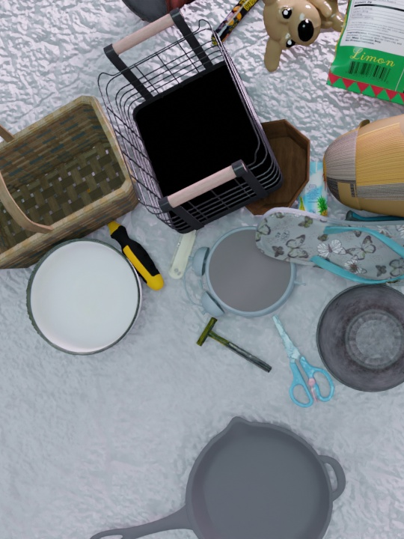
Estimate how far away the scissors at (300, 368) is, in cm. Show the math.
Edges: (277, 317), (297, 405)
Physical size parallel to the image plane ≈ 12.2 cm
Size in pixels = √((297 − 277)² + (405 − 317)²) = 90 px
Focal length ≈ 690 px
Distance from the camera = focal length × physical size ÷ size in pixels = 690 × 12.2 ÷ 90 = 93.5 cm
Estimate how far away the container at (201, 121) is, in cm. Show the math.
Edges: (142, 28), (225, 215)
Physical size parallel to the image plane ≈ 25.8 cm
Size in pixels = √((225 − 142)² + (215 − 28)²) = 205 px
Distance from the camera = focal length × physical size ÷ size in pixels = 690 × 25.8 ÷ 205 = 86.8 cm
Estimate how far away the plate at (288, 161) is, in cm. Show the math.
Edges: (282, 119), (264, 213)
Physical size parallel to the image plane ≈ 12.7 cm
Size in pixels = √((282 − 264)² + (213 − 119)²) = 96 px
Distance from the camera = focal length × physical size ÷ size in pixels = 690 × 12.7 ÷ 96 = 91.3 cm
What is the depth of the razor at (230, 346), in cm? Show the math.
Edges: (197, 338), (271, 367)
Physical size parallel to the image plane ≈ 10.8 cm
Size in pixels = √((271 − 197)² + (367 − 338)²) = 79 px
Distance from the camera = focal length × physical size ÷ size in pixels = 690 × 10.8 ÷ 79 = 94.3 cm
